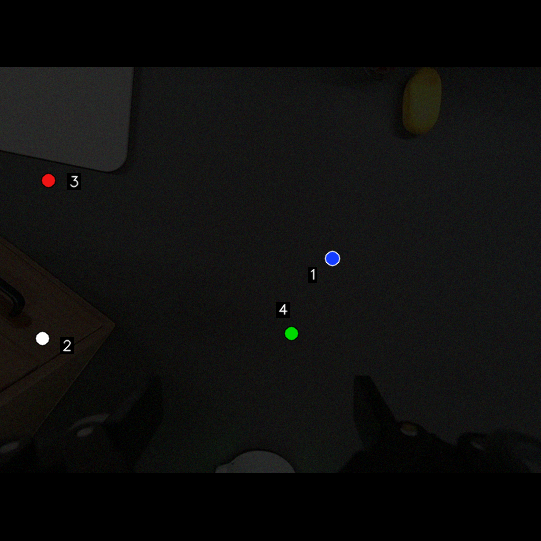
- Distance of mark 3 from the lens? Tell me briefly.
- In this image, the depth of mark 3 is roughly 535 mm.
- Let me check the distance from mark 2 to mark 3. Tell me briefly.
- A string stretched from mark 2 to mark 3 would measure 261 mm.
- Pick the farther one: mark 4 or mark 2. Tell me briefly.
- Seen from the camera, of mark 4 and mark 2 the further one is mark 4.
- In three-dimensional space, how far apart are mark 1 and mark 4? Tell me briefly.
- The estimated distance from mark 4 to mark 1 is 152 mm.
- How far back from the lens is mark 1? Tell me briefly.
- Mark 1 has a depth from the camera of 543 mm.
